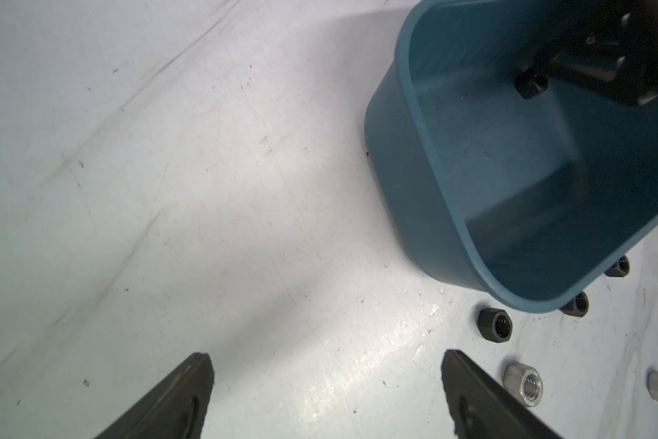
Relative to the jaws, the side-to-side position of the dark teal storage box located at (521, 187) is 182 millimetres right.
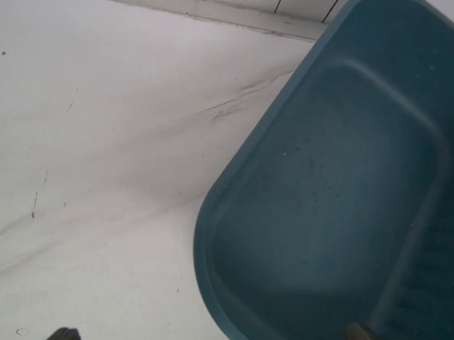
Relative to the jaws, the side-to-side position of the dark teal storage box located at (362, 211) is 127 millimetres right.
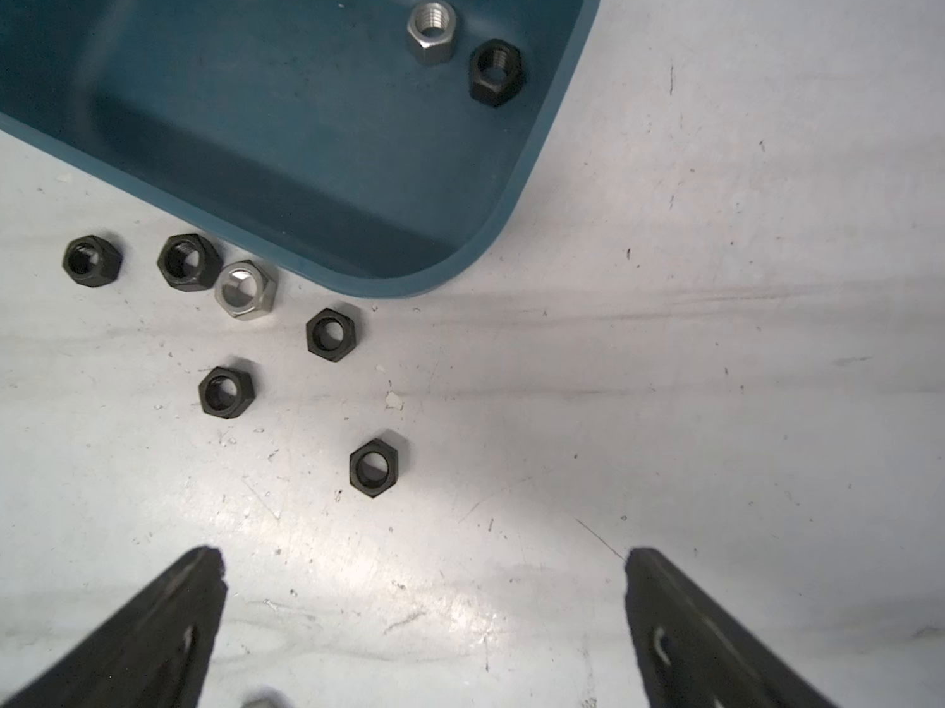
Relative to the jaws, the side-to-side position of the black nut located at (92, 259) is 171 millimetres left.
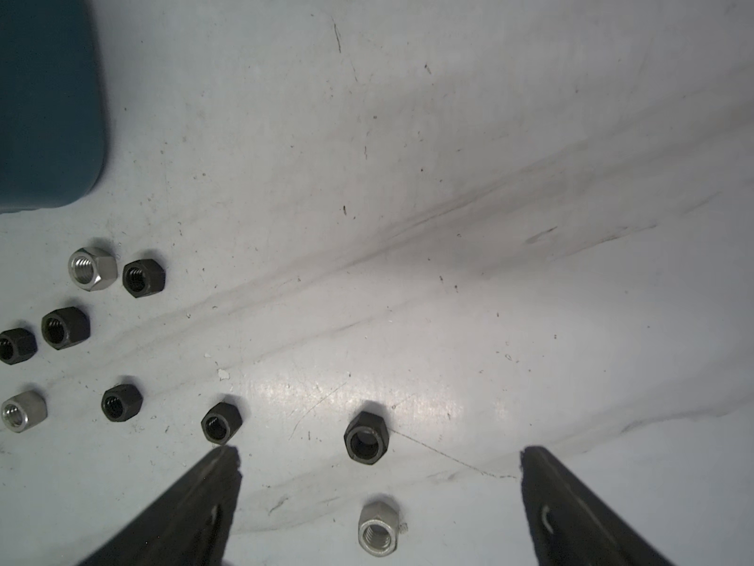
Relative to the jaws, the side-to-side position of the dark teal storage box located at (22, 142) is 181 millimetres left.
